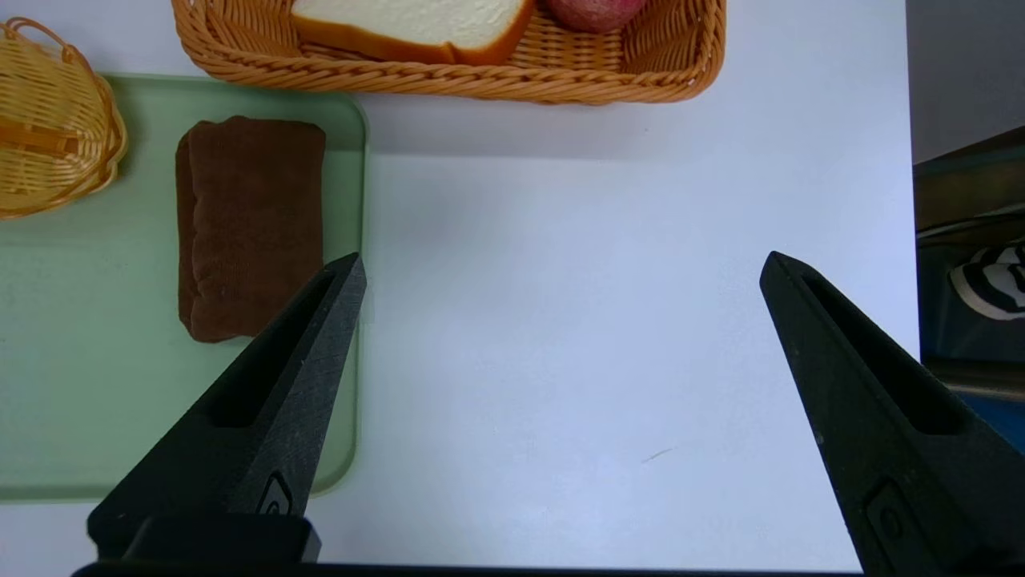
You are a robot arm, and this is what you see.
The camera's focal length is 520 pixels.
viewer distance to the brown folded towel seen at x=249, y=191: 286 millimetres
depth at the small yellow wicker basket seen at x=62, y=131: 320 millimetres
